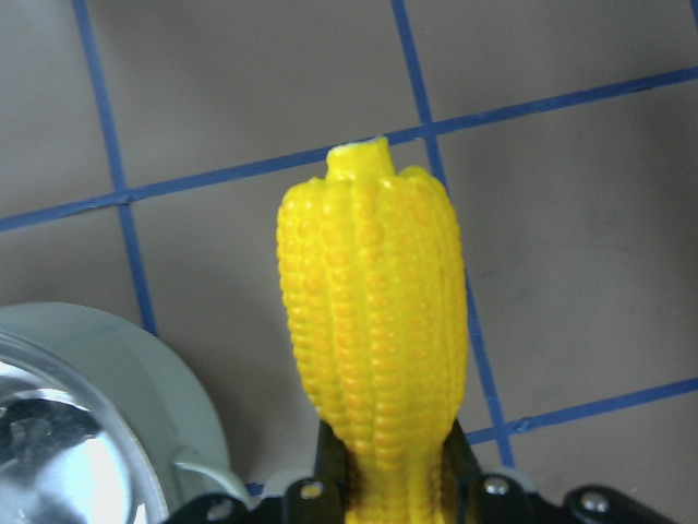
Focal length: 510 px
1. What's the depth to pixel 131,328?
341 mm, roughly.
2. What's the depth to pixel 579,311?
389 mm, roughly.
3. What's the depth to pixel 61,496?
328 mm, roughly.
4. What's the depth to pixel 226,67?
388 mm, roughly.
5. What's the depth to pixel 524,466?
385 mm, roughly.
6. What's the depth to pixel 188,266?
384 mm, roughly.
